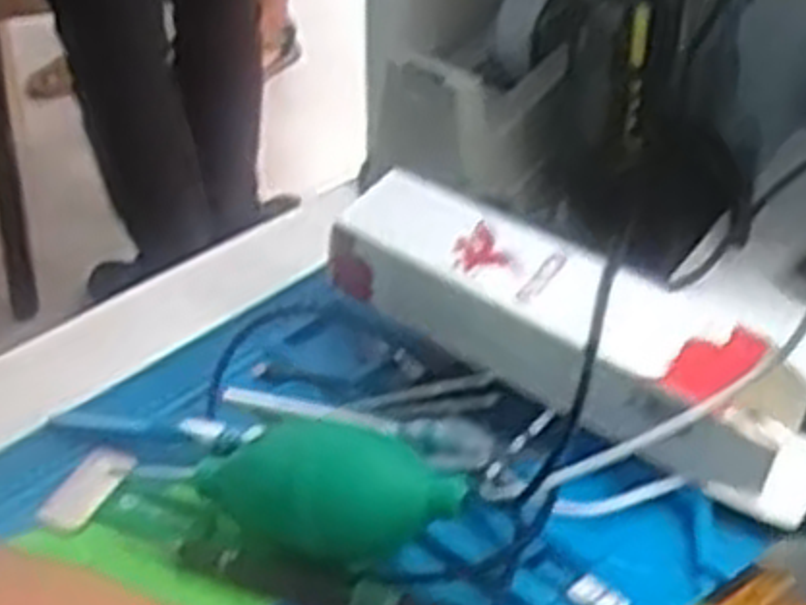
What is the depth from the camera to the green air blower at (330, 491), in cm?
51.0
